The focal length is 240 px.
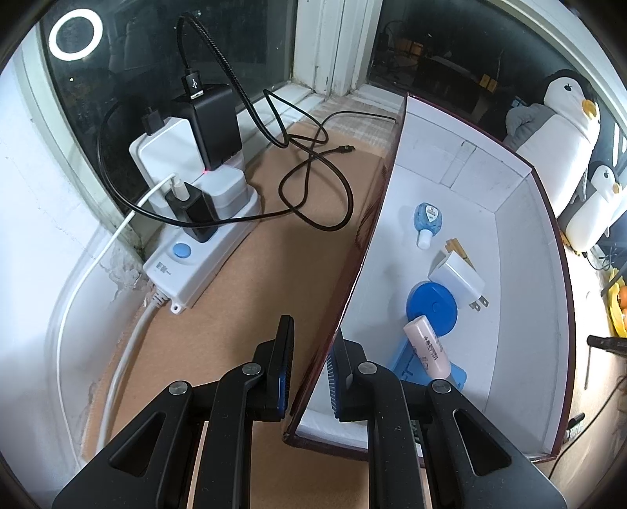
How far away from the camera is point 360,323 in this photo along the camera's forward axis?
18.9cm

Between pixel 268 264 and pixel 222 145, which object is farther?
pixel 268 264

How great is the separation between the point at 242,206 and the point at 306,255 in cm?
7.1

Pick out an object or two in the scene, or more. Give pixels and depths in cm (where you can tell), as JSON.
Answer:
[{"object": "white plug adapter", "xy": [457, 279], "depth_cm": 18.0}, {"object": "blue round disc", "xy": [431, 304], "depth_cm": 18.8}, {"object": "white power strip", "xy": [196, 251], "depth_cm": 18.2}, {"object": "small blue bottle", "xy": [426, 219], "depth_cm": 22.6}, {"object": "dark red box", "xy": [355, 259]}, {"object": "pink tube", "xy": [428, 347], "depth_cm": 15.7}]

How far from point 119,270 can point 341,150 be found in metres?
0.286

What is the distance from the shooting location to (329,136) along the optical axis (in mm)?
313

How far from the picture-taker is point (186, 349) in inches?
6.64

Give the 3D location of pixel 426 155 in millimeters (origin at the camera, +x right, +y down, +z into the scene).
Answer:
(148, -132, 259)

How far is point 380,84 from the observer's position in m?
0.384

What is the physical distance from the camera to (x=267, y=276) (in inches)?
8.08

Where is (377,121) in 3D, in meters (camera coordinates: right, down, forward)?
(0.116, -0.235, 0.354)

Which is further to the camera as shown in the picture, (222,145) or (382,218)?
(382,218)

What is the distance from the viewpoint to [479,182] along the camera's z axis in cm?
25.0

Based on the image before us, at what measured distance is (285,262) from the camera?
0.213 m

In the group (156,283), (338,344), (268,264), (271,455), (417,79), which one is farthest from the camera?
(417,79)

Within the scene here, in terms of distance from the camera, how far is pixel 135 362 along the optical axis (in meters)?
0.155

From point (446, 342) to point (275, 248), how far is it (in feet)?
0.592

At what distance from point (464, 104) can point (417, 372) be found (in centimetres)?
60.4
